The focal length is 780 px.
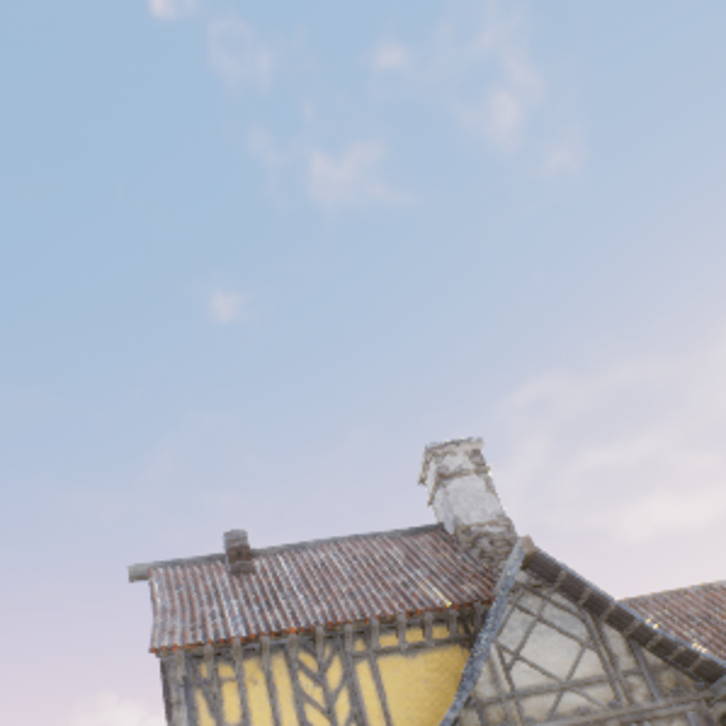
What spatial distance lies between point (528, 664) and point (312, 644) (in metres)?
3.94

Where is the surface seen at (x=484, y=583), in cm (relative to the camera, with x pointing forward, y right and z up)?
(1512, 240, -461)

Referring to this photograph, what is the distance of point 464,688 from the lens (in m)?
11.2

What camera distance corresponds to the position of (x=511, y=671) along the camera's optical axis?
39.4 feet

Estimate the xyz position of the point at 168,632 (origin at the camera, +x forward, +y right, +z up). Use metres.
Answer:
(13.29, -3.57, -5.08)

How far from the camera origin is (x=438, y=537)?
1765cm

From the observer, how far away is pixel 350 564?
16.3 meters

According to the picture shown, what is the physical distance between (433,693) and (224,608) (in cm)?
429

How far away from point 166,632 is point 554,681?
682 cm

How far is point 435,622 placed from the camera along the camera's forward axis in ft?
47.1

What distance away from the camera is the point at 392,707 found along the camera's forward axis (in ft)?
42.7

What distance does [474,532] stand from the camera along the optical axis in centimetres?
1736

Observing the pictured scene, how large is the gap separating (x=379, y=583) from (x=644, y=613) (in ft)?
18.3

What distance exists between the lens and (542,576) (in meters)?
13.2

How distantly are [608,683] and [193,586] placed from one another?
826 centimetres

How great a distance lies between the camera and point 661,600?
1652 centimetres

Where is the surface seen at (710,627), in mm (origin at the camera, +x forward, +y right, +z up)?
(15270, 6879, -5490)

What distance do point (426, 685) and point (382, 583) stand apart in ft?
8.10
